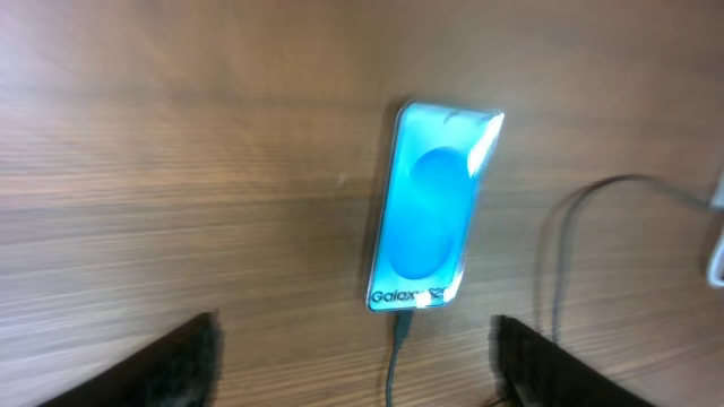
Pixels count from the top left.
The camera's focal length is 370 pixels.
how long is the small rectangular smartphone actually, not in the image
Answer in metres. Digits only.
Answer: 0.145
Estimate depth: the small rectangular smartphone. Answer in metres. Digits only.
Answer: 0.233
